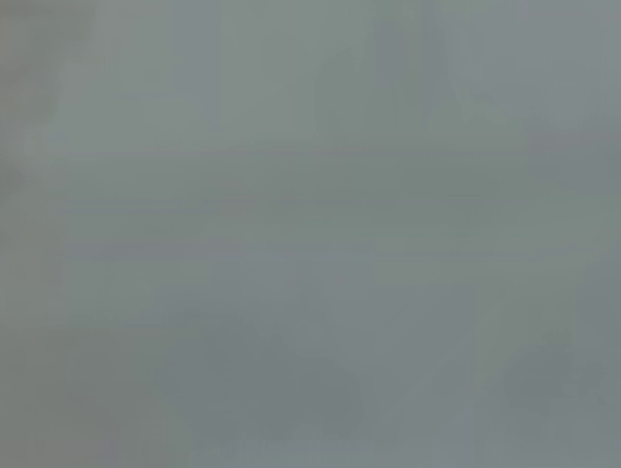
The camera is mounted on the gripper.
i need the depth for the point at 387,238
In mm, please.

559

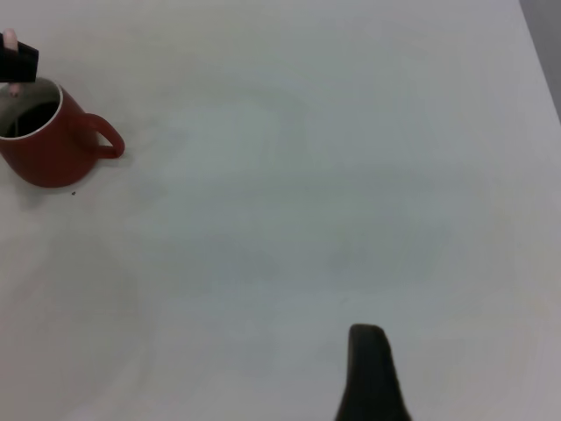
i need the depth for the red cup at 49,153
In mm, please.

540

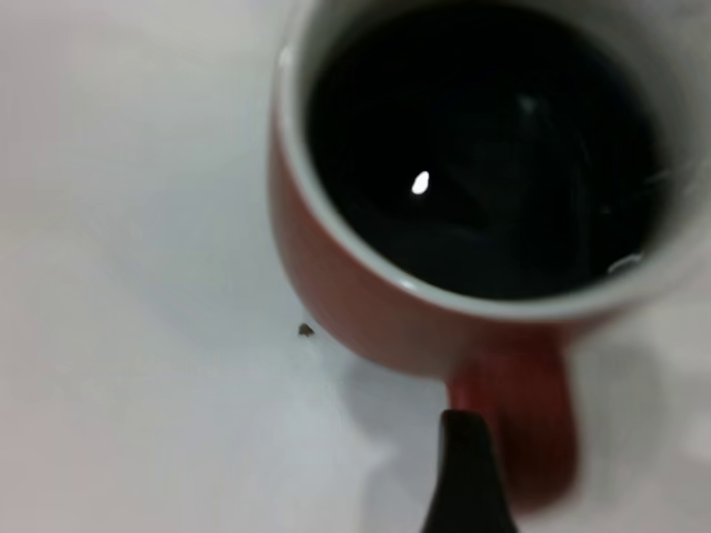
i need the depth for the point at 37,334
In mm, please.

212

